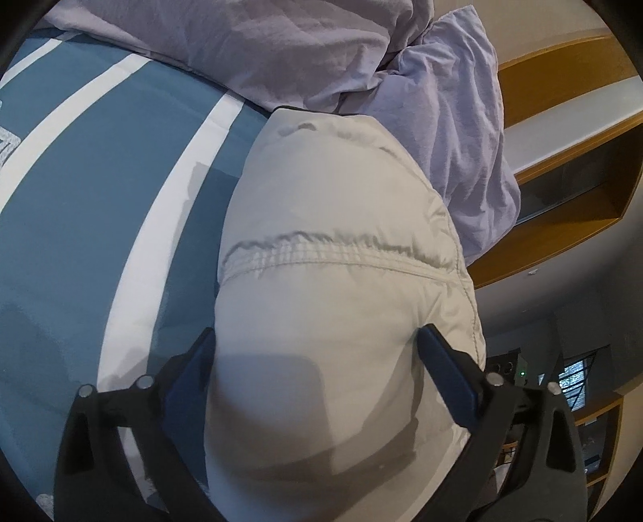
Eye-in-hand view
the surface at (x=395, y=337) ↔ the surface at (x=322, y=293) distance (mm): 39
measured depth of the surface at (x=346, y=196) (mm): 114
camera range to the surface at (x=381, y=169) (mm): 129
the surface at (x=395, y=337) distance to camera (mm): 103
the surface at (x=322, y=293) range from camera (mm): 97
